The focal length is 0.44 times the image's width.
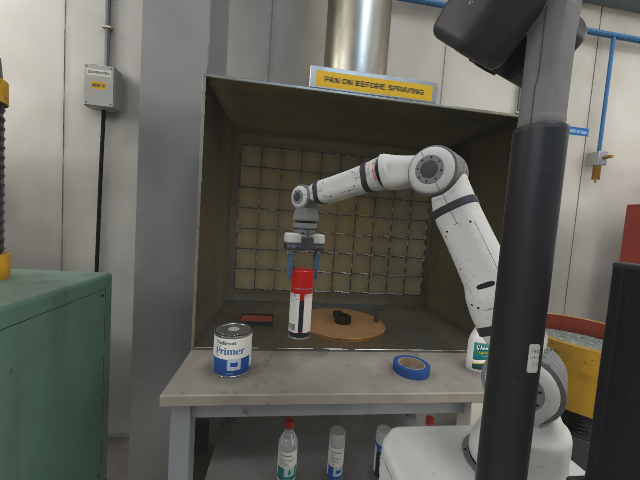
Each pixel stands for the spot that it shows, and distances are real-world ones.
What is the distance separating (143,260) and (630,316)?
1319 mm

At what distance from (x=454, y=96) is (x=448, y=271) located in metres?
1.06

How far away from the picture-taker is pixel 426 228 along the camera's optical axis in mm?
1590

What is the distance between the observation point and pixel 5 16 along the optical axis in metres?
1.42

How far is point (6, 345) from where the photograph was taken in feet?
2.00

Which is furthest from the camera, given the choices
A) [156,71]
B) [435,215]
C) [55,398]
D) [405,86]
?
[156,71]

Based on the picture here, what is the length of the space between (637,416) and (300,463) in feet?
4.33

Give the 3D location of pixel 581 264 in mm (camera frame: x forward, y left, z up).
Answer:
(1936, -1719, -161)

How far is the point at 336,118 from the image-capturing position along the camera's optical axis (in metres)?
1.20

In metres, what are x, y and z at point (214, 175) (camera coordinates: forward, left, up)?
(1.099, 0.394, 0.241)

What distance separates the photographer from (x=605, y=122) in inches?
74.14

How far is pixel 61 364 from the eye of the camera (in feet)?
2.53

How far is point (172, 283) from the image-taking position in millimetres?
1171

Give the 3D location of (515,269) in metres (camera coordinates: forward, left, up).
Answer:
(0.326, -0.217, -0.033)

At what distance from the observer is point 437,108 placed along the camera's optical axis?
1027 mm

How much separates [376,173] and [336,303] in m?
1.06

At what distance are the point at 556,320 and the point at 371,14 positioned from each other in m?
1.75

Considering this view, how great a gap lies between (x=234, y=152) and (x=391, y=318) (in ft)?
3.68

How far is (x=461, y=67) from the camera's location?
173.5cm

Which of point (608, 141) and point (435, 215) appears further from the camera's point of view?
point (608, 141)

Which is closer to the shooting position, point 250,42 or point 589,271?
point 250,42

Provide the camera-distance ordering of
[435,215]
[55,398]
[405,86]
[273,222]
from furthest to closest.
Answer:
[273,222]
[405,86]
[55,398]
[435,215]

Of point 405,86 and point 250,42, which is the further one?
point 250,42
